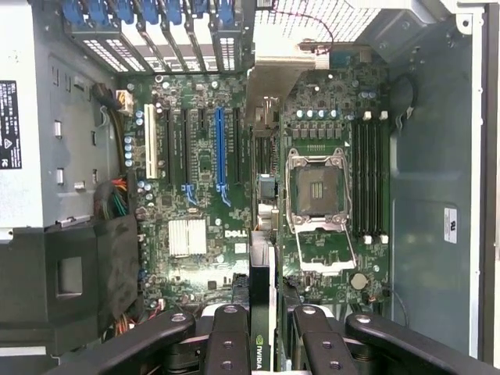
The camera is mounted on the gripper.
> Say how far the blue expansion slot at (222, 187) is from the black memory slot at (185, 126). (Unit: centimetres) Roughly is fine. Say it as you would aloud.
eight centimetres
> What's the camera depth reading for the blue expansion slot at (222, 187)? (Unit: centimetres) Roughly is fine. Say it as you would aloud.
thirty-six centimetres
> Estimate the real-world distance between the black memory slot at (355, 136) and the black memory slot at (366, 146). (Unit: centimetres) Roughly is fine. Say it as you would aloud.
two centimetres
